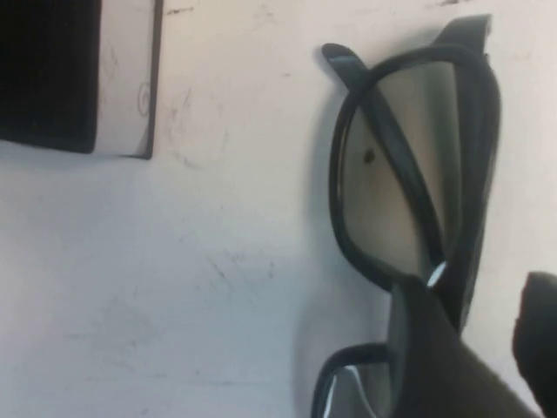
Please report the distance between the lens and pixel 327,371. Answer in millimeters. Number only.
156
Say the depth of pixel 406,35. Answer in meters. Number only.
0.152
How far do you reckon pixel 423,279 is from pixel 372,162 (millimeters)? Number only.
38
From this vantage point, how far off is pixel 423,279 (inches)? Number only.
6.3
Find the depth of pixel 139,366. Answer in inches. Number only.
7.1
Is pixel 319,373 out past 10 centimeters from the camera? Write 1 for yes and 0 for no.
1
